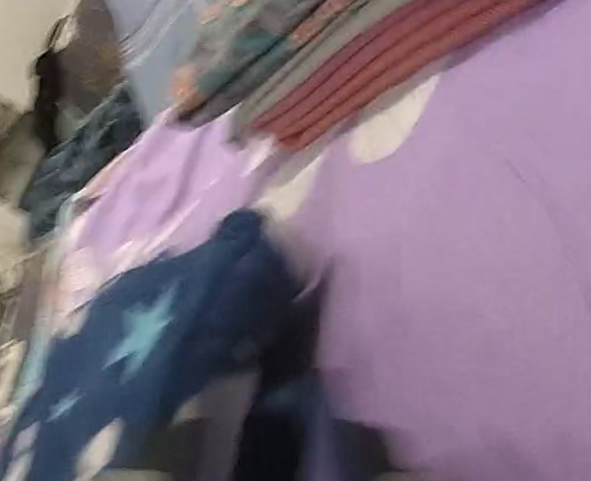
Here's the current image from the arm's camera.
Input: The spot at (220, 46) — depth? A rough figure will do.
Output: 25 centimetres.
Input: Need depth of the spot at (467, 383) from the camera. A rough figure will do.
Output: 11 centimetres.
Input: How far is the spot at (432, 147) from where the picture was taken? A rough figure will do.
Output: 17 centimetres.
